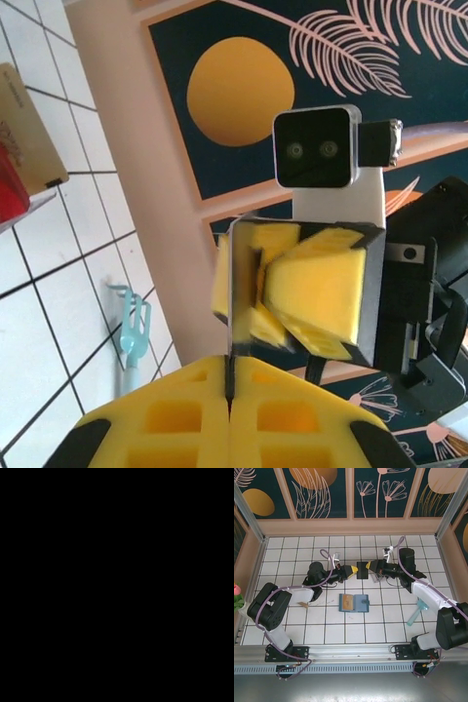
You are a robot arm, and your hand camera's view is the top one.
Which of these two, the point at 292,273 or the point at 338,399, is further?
the point at 292,273

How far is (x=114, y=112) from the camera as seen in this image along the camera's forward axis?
0.667 m

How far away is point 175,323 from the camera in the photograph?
70.9 cm

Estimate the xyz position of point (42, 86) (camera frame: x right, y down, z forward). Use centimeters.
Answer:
(-23.3, -17.9, 46.0)

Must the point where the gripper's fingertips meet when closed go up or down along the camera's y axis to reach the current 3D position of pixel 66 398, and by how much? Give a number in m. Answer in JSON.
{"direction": "down", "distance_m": 0.116}

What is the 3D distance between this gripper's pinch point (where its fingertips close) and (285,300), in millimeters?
44

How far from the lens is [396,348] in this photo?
18.0cm

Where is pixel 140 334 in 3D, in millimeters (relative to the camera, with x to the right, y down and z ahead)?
(-118, 125, 479)

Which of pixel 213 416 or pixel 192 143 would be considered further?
pixel 192 143

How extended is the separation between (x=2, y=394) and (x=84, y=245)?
20.6cm

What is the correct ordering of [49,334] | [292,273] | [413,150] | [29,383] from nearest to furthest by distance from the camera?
[292,273] → [29,383] → [49,334] → [413,150]

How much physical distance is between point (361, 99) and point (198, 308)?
45.7 cm

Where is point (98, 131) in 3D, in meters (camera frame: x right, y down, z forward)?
(-0.211, -0.159, 0.595)

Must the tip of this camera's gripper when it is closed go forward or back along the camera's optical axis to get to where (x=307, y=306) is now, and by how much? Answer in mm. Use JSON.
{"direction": "forward", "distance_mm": 39}

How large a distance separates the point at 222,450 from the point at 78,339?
0.380 metres

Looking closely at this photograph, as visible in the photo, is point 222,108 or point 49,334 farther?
point 222,108

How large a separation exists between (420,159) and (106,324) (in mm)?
540

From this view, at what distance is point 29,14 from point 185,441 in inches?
22.87

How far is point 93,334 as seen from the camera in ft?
1.383

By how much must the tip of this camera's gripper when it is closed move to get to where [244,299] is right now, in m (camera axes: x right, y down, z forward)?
(0.004, -0.014, 0.030)

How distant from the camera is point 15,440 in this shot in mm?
278

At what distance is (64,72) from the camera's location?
531 millimetres

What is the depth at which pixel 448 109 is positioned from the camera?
0.633m

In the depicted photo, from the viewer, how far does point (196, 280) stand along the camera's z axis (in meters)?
0.699

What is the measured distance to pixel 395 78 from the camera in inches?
24.94

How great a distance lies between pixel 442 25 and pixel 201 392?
0.733m

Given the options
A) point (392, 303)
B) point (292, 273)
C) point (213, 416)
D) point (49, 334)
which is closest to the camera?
point (213, 416)
